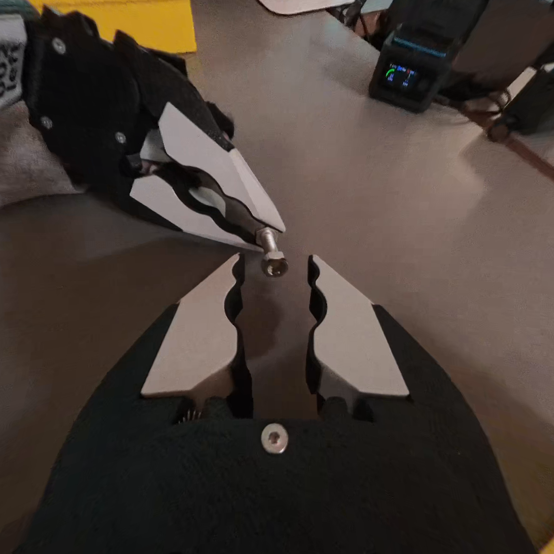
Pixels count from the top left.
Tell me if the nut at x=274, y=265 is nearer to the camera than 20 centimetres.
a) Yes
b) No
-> a
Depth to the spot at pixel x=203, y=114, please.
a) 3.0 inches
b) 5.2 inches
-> b
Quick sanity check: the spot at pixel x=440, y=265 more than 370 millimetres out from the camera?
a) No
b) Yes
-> a
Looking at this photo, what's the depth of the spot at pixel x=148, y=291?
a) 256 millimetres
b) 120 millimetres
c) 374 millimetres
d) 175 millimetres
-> d
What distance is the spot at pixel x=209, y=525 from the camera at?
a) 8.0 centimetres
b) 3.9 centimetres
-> b
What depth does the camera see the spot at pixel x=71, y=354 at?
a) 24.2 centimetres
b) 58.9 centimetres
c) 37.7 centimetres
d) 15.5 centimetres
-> d
